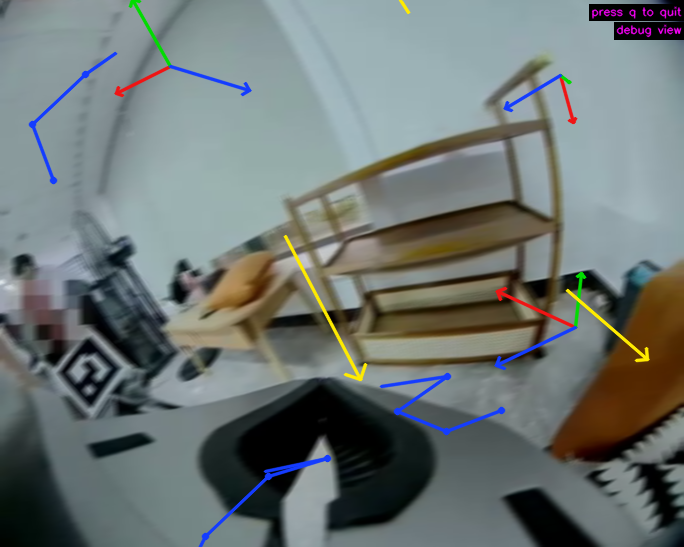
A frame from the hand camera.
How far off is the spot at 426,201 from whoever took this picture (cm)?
The camera sees the spot at 426,201 at a depth of 65.6 cm.
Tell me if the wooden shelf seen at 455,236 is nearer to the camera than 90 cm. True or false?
true
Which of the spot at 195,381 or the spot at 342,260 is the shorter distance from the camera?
Between the spot at 195,381 and the spot at 342,260, the one that comes first in depth is the spot at 342,260.
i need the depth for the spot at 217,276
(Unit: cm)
The scene depth at the spot at 217,276 is 99.0 cm.
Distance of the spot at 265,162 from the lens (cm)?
Relative to the camera, the spot at 265,162 sits at a depth of 93.8 cm.
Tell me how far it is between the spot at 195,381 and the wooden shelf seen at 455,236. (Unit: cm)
distance from the spot at 195,381 to the wooden shelf seen at 455,236 is roughly 163.8 cm
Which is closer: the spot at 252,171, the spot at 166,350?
Of the two, the spot at 252,171 and the spot at 166,350, the one nearest the camera is the spot at 252,171.
